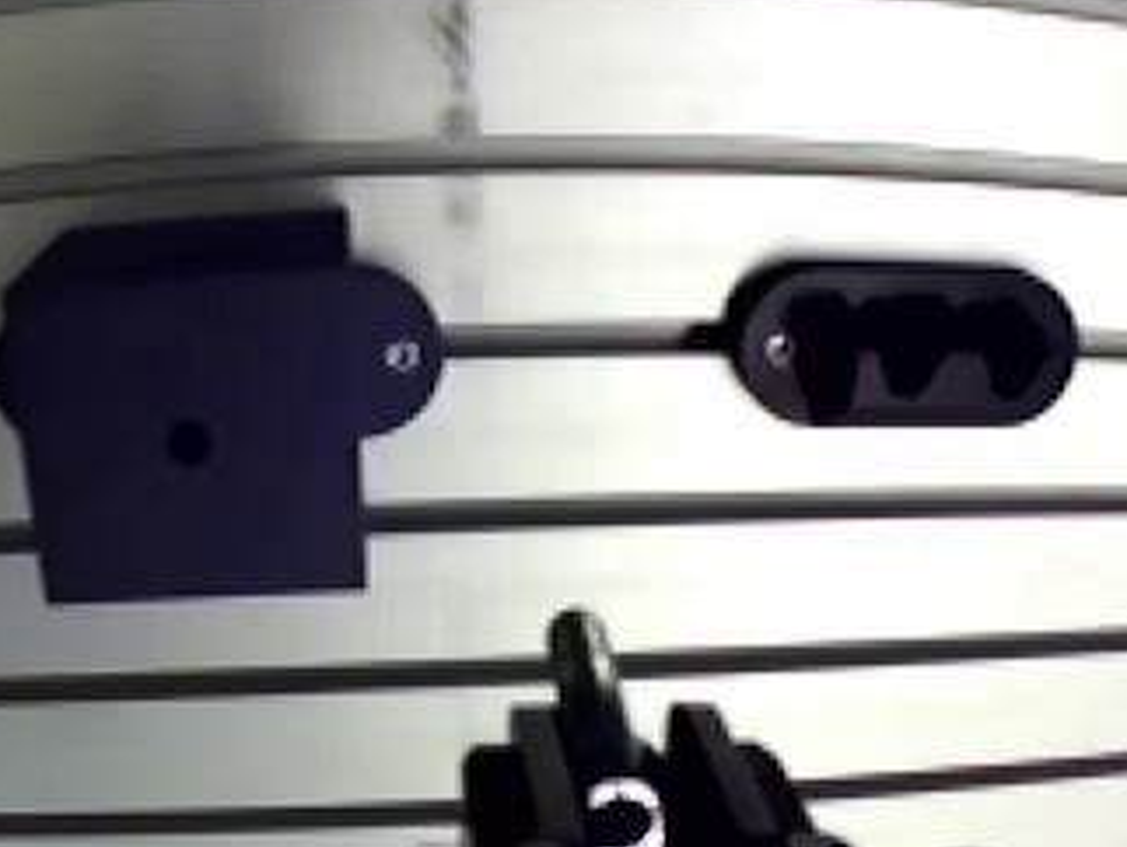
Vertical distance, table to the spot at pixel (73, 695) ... 0 mm
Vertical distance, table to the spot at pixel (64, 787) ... 0 mm
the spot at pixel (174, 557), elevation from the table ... 71 mm
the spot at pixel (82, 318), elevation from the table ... 70 mm
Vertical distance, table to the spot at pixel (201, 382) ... 70 mm
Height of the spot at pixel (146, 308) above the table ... 69 mm
